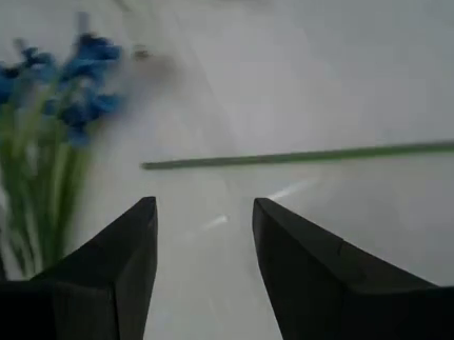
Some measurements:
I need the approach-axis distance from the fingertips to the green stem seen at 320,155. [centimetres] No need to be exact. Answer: 7 centimetres.
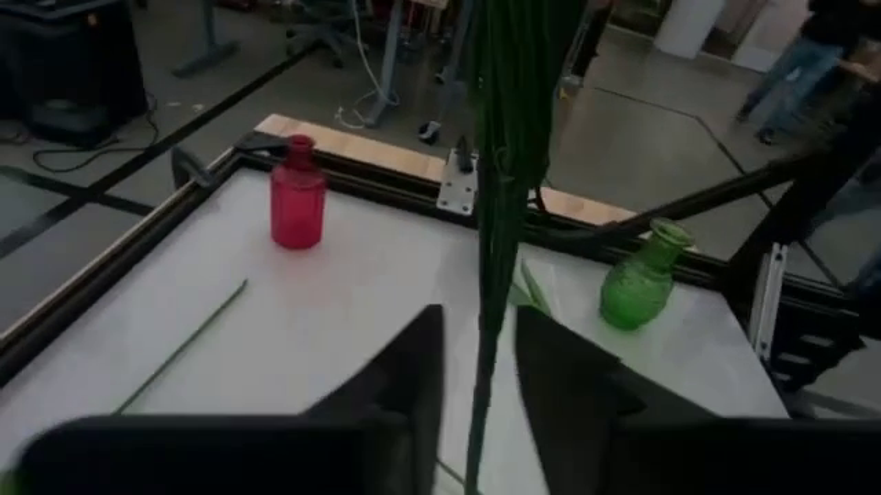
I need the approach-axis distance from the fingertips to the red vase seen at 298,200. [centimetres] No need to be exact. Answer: 36 centimetres.
